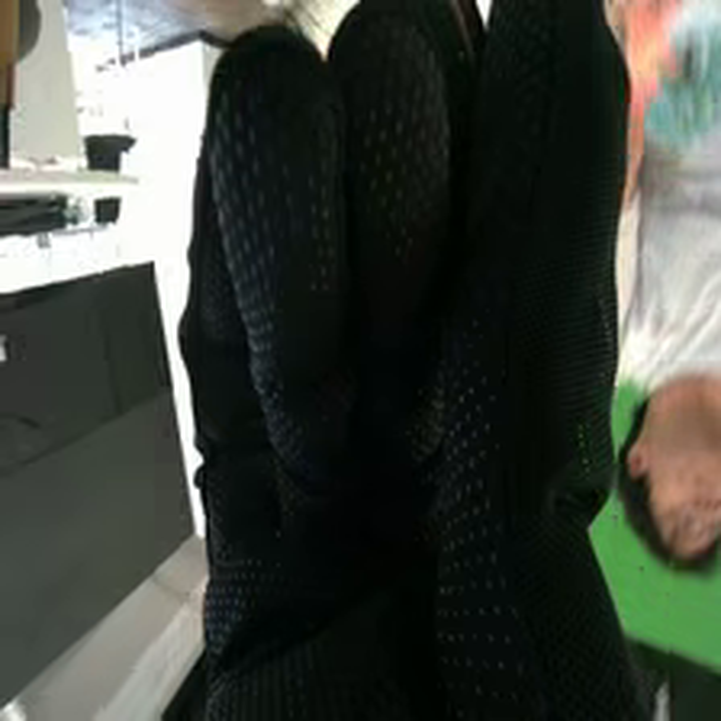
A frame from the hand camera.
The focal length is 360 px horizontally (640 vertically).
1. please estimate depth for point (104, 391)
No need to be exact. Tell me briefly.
It's roughly 0.67 metres from the lens.
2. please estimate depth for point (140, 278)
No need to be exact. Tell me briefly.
It's roughly 0.72 metres from the lens.
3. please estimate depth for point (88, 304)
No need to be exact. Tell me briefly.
It's roughly 0.66 metres from the lens.
